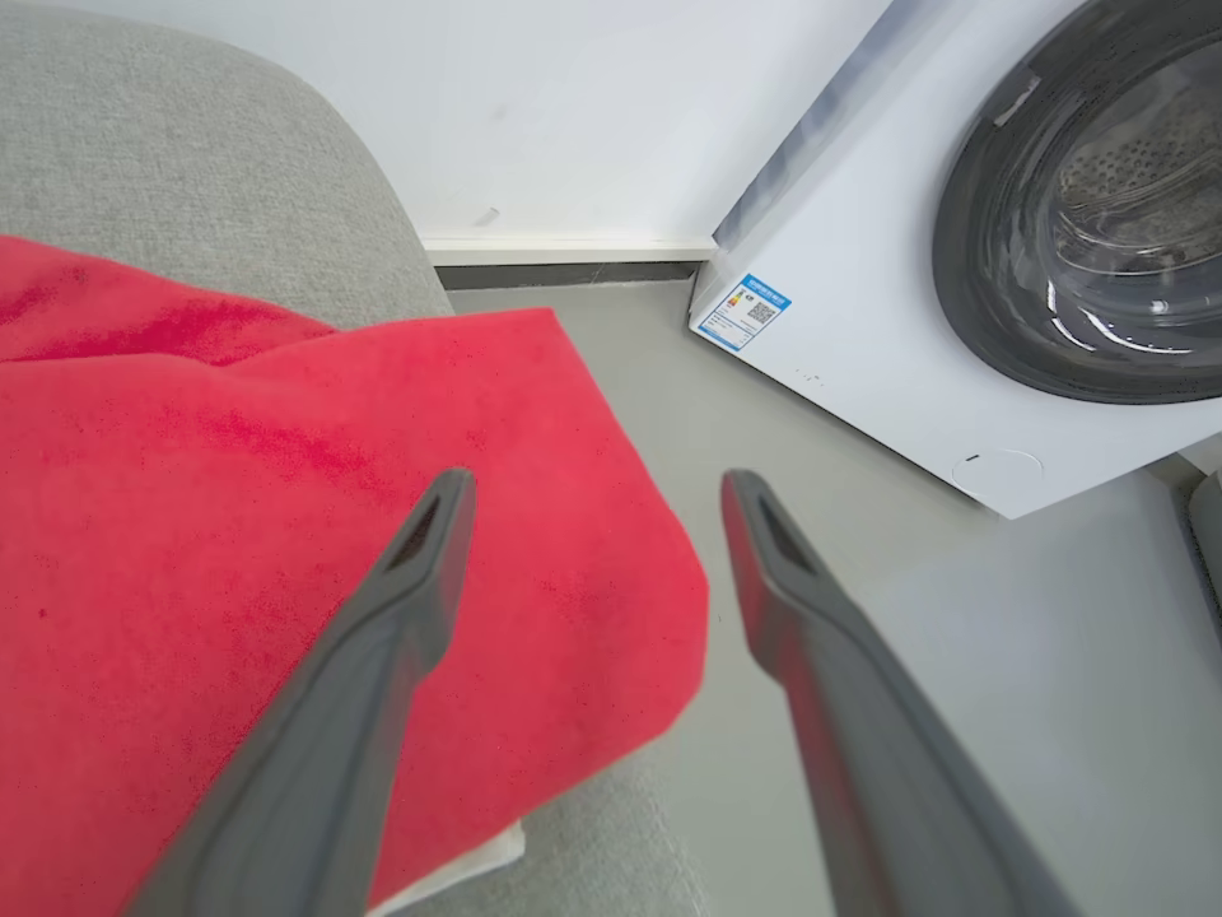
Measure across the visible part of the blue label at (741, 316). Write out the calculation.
Physical span ~ 9.7 cm
Opposite edges: (718, 341), (770, 287)
Span in pixels = sqrt((770 - 718)**2 + (341 - 287)**2) = 75 px
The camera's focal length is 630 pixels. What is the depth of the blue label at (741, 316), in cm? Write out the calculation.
Depth = focal length * physical span / span in pixels = 630 * 9.7 / 75 = 81.5 cm
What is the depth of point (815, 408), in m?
0.88
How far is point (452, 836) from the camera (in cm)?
12.8
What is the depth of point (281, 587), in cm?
12.6
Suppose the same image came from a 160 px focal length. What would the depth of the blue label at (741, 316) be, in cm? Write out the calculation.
Depth = focal length * physical span / span in pixels = 160 * 9.7 / 75 = 20.7 cm
